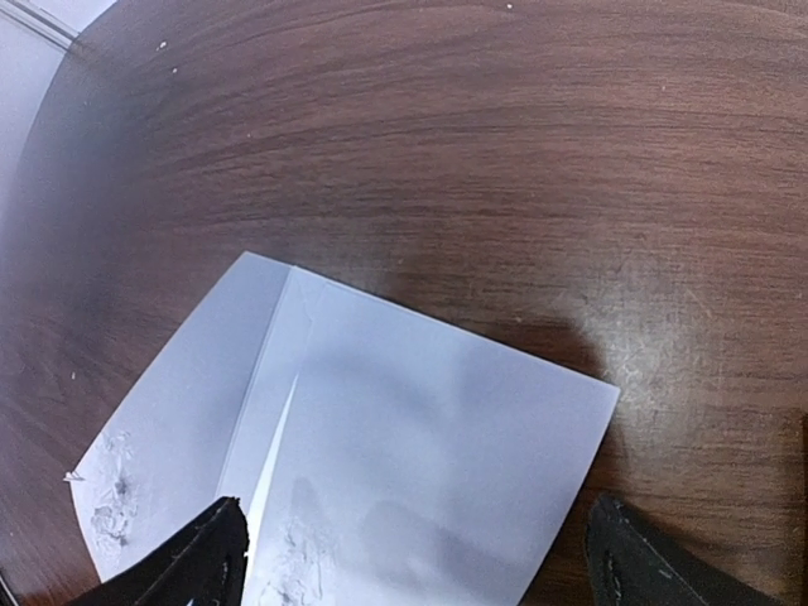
> How far off are the gripper fingertips from the envelope seen at [405, 457]?
2.7 cm
